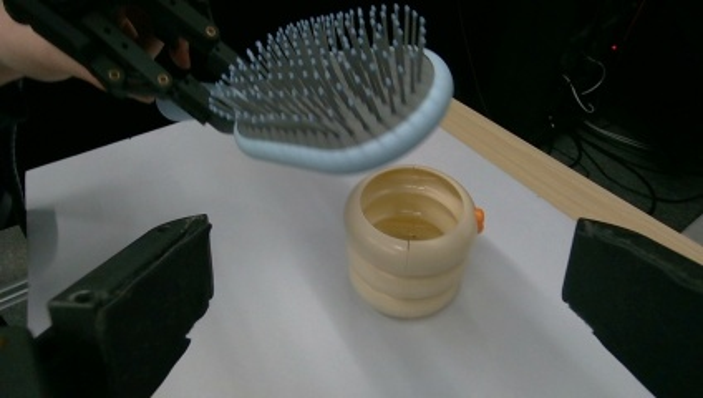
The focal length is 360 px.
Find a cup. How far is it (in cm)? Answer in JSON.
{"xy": [413, 219], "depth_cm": 32.0}
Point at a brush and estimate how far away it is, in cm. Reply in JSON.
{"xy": [332, 98], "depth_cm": 14.0}
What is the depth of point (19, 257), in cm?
39.9
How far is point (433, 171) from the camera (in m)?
0.297
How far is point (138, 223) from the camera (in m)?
0.404
